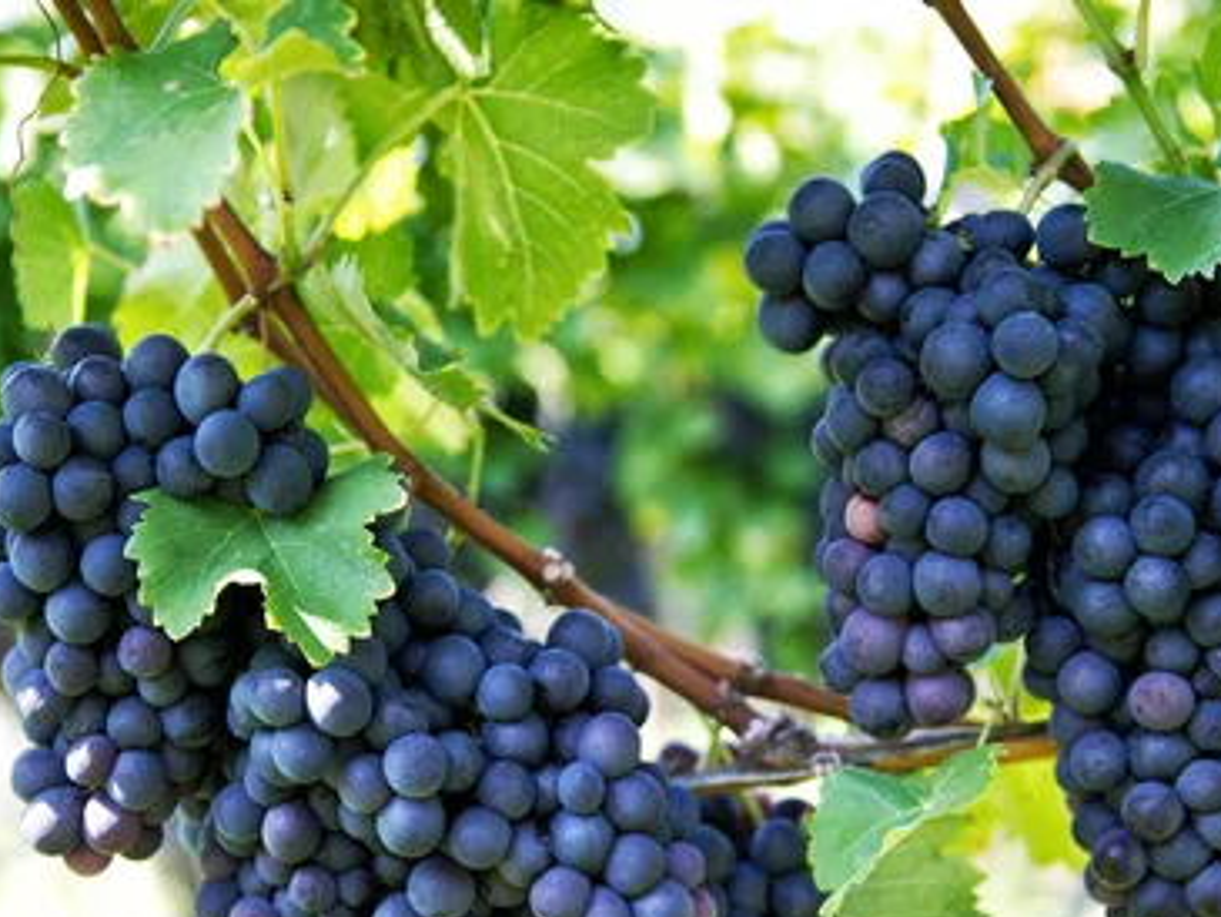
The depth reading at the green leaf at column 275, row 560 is 622 mm.
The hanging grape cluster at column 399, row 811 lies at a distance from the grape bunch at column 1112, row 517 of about 179 mm.
